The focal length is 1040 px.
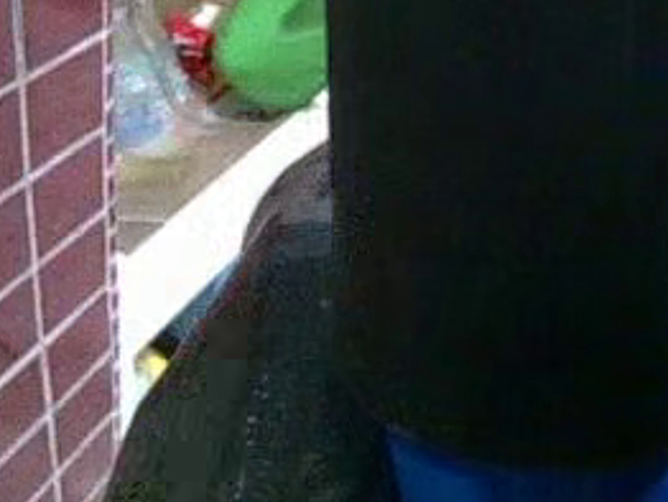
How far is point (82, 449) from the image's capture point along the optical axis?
0.585 meters

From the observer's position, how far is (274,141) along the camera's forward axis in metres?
0.784

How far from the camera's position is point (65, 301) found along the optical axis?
1.649 ft

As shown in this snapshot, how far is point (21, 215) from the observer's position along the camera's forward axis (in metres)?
0.441

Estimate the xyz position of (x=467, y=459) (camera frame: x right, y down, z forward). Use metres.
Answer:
(0.008, 0.012, 0.060)

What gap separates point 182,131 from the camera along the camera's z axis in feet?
2.969

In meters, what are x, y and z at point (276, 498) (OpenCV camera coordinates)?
(-0.003, 0.013, 0.058)

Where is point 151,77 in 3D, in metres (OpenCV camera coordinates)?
(-0.155, -0.149, 0.885)

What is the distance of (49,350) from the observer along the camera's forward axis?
510 millimetres

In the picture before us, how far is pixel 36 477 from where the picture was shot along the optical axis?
1.813 ft

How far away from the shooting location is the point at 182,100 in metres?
0.922

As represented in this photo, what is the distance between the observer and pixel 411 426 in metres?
0.061
